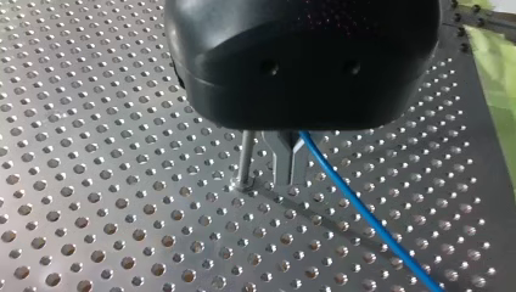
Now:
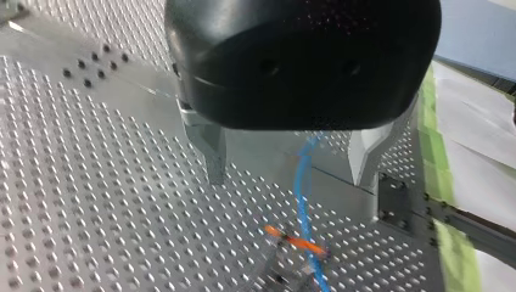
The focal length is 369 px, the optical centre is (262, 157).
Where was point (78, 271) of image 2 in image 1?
[69, 134]
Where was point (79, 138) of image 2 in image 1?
[41, 10]
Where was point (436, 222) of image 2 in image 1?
[470, 27]
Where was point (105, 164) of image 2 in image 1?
[75, 31]
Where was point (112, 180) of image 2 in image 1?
[86, 45]
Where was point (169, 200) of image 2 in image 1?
[154, 54]
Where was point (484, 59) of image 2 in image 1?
out of view
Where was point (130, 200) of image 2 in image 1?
[110, 60]
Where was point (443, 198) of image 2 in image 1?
[477, 3]
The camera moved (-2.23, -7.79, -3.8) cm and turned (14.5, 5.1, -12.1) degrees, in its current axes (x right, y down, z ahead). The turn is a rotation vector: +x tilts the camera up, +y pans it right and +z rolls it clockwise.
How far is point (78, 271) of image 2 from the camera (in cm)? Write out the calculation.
In image 1: (69, 134)
Lens distortion: small
With the camera's turn undone = (69, 134) rotated by (-14.5, -5.1, 12.1) degrees = (24, 183)
Shift in y = 183 - 271 = -88 px
Pixels from centre = 183 - 157 = 26 px
Depth = (focal length * move down - pixels from centre * move ahead) / shift = (369 * (-7.79) - 26 * (-3.8)) / (-88) = (-2874.51 - (-98.8)) / (-88) = -2775.71 / (-88) = 31.5 cm
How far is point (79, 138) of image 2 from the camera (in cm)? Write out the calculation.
In image 1: (41, 10)
Lens distortion: small
With the camera's turn undone = (41, 10) rotated by (-14.5, -5.1, 12.1) degrees = (40, 61)
Shift in y = 61 - 138 = -77 px
Pixels from centre = 61 - 157 = -96 px
Depth = (focal length * move down - pixels from centre * move ahead) / shift = (369 * (-7.79) - (-96) * (-3.8)) / (-77) = (-2874.51 - 364.8) / (-77) = -3239.31 / (-77) = 42.1 cm
